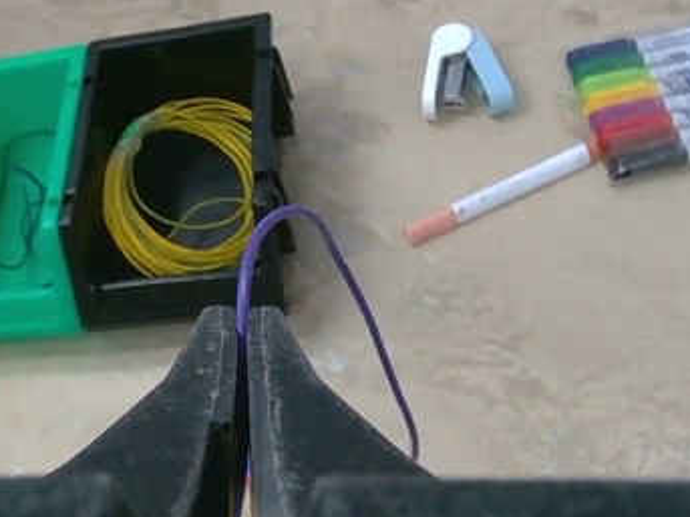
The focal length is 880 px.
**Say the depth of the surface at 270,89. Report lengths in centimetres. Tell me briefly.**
Along the camera's viewing axis, the surface at 270,89 is 49.8 cm out.

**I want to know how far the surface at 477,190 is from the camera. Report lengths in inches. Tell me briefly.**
The distance between the lens and the surface at 477,190 is 21.0 in.

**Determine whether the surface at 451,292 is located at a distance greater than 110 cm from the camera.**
no

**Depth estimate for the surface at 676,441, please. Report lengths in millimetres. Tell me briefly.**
In camera coordinates, the surface at 676,441 has a depth of 442 mm.

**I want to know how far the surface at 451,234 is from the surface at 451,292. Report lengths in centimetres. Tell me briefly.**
A string stretched from the surface at 451,234 to the surface at 451,292 would measure 3.8 cm.

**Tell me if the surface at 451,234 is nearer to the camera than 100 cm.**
yes

